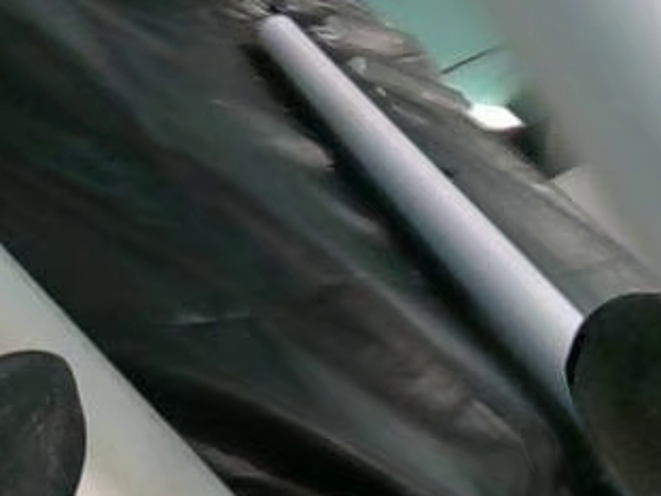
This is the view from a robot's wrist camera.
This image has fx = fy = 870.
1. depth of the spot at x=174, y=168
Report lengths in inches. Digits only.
15.6
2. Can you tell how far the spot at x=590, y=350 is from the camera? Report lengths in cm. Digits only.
10.3
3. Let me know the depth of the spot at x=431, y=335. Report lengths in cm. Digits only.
39.9
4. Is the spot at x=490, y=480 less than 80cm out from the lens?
Yes.
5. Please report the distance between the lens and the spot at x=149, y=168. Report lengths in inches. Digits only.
15.2
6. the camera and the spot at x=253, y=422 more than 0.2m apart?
Yes.
